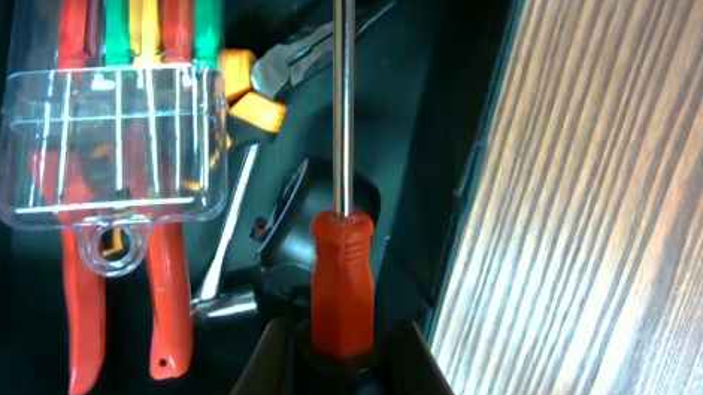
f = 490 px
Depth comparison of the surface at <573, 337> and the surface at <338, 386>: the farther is the surface at <573, 337>.
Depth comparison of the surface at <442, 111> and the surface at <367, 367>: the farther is the surface at <442, 111>.
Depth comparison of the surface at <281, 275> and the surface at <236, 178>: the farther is the surface at <236, 178>.
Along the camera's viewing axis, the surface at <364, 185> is 197 mm out.
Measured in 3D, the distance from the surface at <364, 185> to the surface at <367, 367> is 123 mm.
